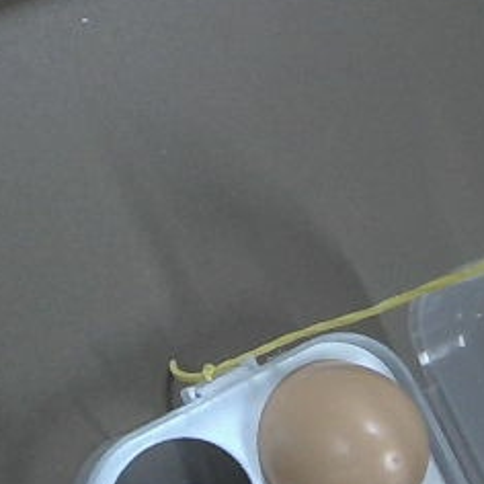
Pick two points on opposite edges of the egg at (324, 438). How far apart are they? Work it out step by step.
Physical span ≈ 4.4 cm
Endpoints: (261, 417), (424, 472)
Span in pixels = √((424 - 261)² + (472 - 417)²) = 172 px
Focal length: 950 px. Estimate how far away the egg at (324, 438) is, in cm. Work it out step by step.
Depth = focal length · physical span / span in pixels = 950 · 4.4 / 172 = 24.3 cm
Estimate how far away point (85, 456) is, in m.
0.272
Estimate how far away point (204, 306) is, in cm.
29.4
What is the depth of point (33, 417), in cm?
27.0
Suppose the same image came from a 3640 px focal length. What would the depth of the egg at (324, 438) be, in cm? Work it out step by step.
Depth = focal length · physical span / span in pixels = 3640 · 4.4 / 172 = 93.1 cm
